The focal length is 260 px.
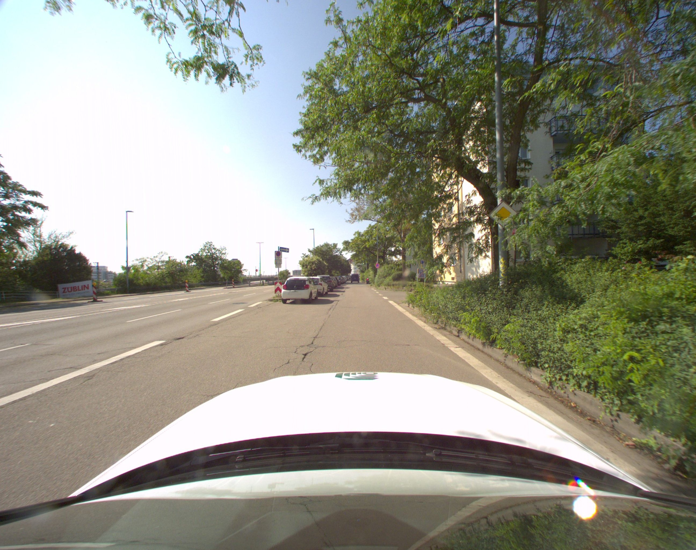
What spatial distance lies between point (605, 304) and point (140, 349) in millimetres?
7942

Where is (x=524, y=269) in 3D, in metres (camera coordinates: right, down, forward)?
(4.08, -0.10, 6.21)

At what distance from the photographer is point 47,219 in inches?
1137

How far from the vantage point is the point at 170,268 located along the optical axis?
41.7 metres

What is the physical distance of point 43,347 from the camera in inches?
232

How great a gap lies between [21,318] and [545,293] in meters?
18.3

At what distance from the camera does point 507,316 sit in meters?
4.74

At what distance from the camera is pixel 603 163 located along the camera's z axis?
2406 mm

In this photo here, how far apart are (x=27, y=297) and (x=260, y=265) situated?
40.7 meters

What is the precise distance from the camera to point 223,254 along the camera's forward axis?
62.4m

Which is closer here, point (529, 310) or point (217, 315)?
point (529, 310)

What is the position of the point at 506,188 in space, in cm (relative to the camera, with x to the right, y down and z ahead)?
(174, -94, 295)

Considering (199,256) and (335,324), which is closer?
(335,324)

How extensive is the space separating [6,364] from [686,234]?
25535 mm

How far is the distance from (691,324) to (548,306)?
7.51ft

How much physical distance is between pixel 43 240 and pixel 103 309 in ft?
89.3

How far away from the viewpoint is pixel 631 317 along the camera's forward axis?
2729 mm

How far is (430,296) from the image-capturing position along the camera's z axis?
953 cm

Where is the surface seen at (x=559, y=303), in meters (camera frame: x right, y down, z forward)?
(3.45, 0.50, 4.33)

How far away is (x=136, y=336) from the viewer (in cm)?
691

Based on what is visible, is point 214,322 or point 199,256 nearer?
point 214,322

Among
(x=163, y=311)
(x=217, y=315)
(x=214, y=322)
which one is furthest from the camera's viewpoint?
(x=163, y=311)

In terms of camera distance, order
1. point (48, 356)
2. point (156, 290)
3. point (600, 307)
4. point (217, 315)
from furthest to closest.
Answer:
point (156, 290) → point (217, 315) → point (48, 356) → point (600, 307)
